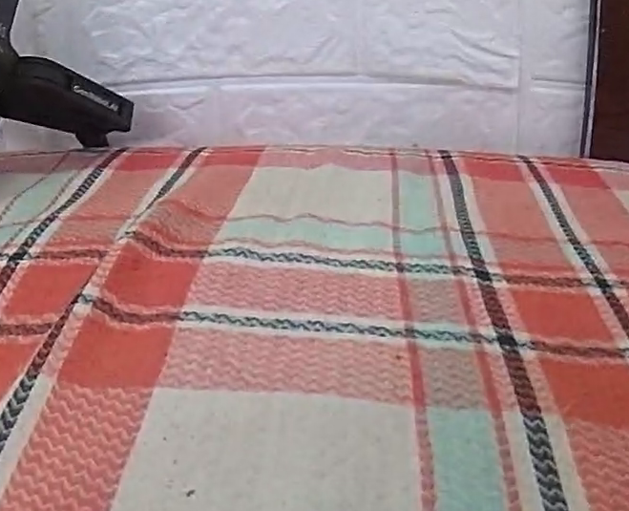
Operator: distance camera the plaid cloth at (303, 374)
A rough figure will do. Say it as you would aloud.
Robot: two hundred thirteen millimetres
